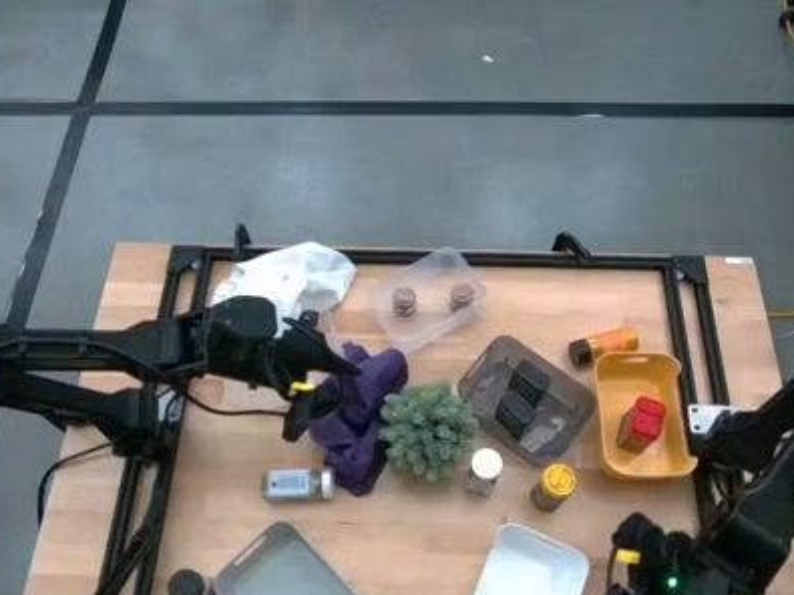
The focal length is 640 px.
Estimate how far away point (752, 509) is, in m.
0.668
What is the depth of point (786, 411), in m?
0.822
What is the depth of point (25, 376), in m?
0.801
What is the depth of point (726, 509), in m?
0.683
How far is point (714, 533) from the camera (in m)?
0.696
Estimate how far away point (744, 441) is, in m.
0.890
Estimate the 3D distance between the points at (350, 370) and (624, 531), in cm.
41.5
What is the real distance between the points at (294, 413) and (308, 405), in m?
0.020
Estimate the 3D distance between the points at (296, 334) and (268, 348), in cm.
4.5
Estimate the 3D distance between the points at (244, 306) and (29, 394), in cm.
30.7
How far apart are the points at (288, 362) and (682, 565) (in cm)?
52.6
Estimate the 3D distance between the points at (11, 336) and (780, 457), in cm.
84.4
